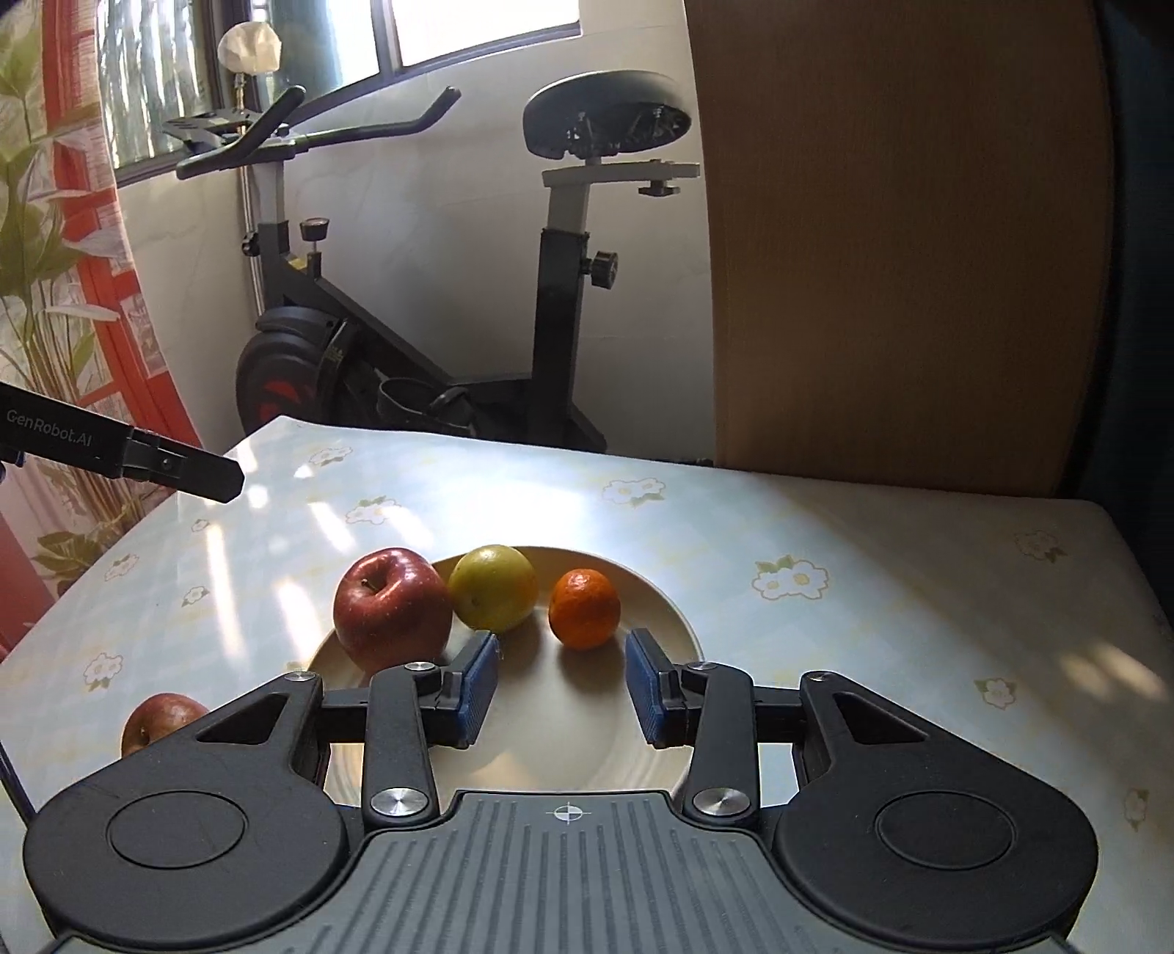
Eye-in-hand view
Which vertical rule-of-thirds line is the red apple nearer to: left or right?
=> Left
With left and right reversed by mistake, which of the red apple or the small orange at column 585, row 610 would be picked as 'the one on the right'?
=> The red apple
